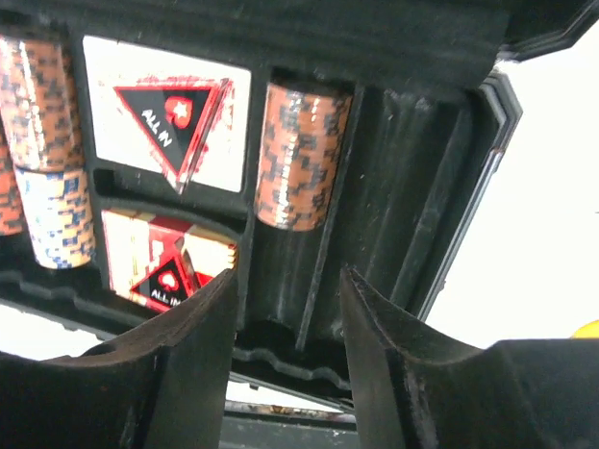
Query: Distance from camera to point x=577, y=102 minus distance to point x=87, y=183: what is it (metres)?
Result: approximately -0.057 metres
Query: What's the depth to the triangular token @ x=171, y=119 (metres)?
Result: approximately 0.194 metres
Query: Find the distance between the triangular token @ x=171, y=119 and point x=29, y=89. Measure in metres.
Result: approximately 0.074 metres
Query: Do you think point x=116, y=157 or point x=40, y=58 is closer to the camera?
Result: point x=40, y=58
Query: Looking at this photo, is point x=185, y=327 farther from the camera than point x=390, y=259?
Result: no
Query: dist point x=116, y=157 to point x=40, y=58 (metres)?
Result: approximately 0.059 metres
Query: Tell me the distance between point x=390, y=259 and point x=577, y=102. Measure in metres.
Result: approximately 0.120 metres
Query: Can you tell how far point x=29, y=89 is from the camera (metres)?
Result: approximately 0.193 metres
